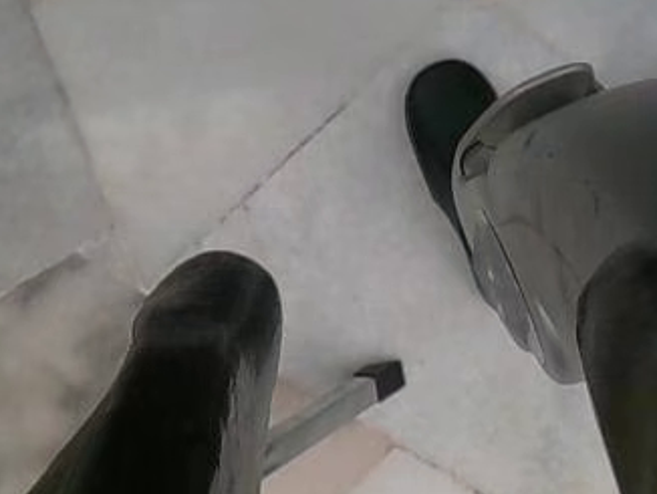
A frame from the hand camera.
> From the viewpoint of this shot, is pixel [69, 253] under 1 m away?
Yes
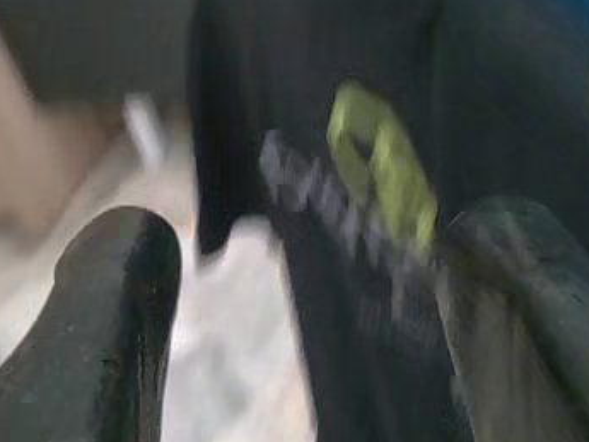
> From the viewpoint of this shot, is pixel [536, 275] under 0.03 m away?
No
